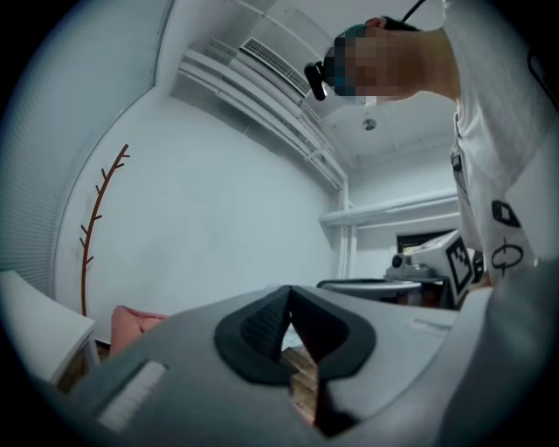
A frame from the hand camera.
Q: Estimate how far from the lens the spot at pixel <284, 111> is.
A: 1.2 m
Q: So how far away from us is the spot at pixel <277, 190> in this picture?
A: 1.7 m
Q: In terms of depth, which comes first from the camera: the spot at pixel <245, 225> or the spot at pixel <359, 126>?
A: the spot at pixel <245, 225>
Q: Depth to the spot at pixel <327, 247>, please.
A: 2.3 m
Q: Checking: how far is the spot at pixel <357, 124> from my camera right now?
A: 1.6 m
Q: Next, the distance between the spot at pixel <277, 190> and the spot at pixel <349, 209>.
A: 1.1 m
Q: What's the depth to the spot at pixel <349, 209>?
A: 1.8 m
